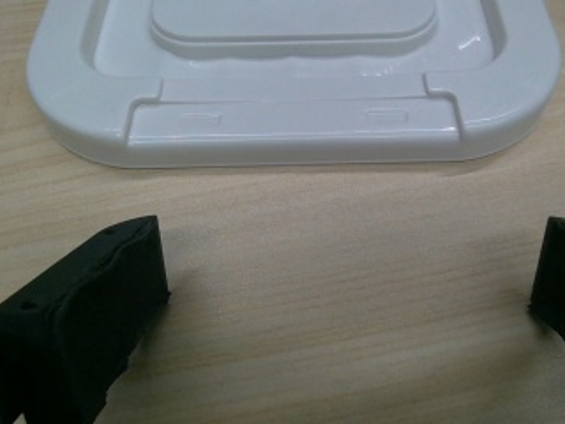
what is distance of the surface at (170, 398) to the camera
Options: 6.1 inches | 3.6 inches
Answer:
3.6 inches
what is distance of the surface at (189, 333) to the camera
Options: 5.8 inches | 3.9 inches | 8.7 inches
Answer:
3.9 inches
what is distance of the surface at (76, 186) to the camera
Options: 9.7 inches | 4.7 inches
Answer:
4.7 inches
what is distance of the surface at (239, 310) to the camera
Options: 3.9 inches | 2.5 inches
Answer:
3.9 inches
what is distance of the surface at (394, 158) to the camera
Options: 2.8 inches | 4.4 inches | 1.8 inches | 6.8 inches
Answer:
4.4 inches
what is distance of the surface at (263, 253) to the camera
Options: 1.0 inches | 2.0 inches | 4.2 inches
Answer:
4.2 inches
